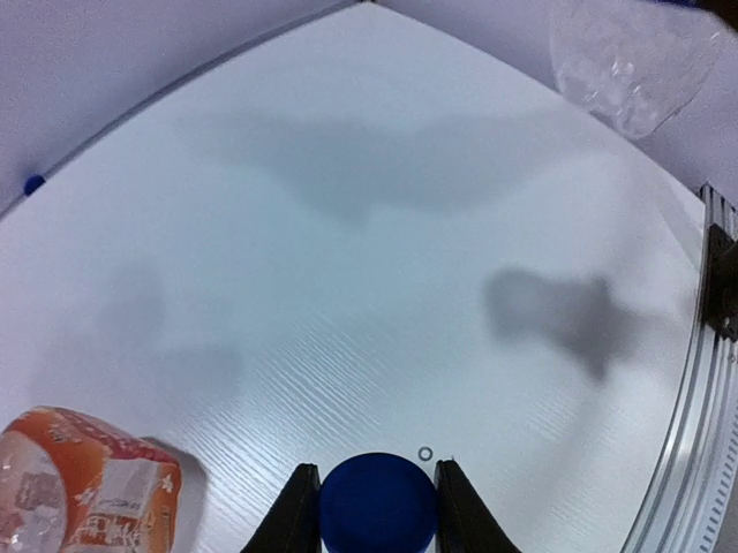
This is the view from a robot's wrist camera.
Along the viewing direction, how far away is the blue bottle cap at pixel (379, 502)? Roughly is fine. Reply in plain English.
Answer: Roughly 3 inches.
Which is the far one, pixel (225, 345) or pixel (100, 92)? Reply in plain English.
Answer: It would be pixel (100, 92).
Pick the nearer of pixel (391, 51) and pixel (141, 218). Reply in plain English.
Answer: Pixel (141, 218) sits closer.
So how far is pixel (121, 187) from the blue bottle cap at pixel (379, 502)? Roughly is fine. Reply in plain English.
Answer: Close to 16 inches.
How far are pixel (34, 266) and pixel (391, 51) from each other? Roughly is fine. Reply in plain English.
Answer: roughly 22 inches
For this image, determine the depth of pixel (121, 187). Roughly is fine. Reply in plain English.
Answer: The depth is 15 inches.
